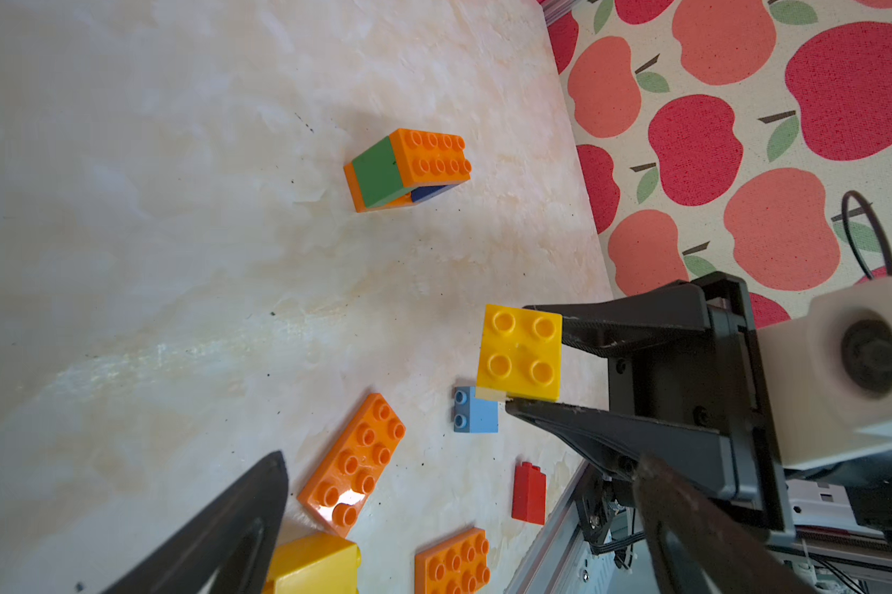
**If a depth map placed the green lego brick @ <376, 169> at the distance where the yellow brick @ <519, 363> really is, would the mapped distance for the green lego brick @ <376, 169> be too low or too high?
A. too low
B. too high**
A. too low

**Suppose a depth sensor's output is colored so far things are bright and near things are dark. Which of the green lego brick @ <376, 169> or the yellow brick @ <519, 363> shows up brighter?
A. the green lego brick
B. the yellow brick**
A. the green lego brick

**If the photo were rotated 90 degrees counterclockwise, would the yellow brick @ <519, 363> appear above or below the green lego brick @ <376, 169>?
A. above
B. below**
A. above

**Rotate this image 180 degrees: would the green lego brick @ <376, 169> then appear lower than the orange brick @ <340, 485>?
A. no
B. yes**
B. yes

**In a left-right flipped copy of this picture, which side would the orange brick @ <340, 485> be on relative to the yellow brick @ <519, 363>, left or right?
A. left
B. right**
B. right

